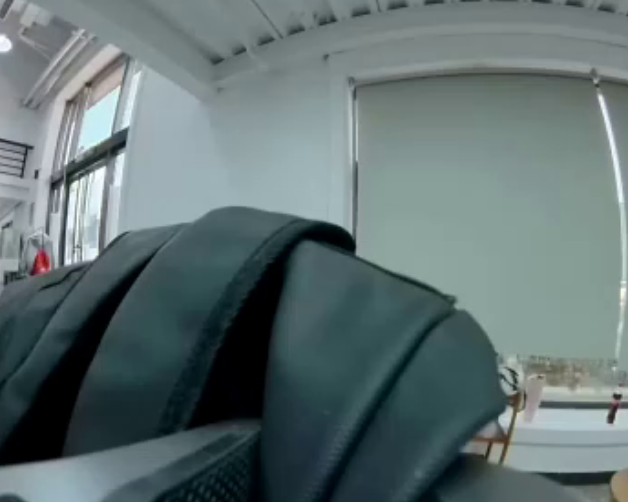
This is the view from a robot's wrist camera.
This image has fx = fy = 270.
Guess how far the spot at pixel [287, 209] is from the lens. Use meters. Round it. 1.80 meters
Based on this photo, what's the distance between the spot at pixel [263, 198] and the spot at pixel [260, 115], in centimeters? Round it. 65 centimeters
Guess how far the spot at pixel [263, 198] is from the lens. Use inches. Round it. 74 inches
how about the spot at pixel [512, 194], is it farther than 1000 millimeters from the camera yes
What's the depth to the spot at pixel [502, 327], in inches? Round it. 56 inches
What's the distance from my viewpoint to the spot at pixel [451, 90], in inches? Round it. 64 inches
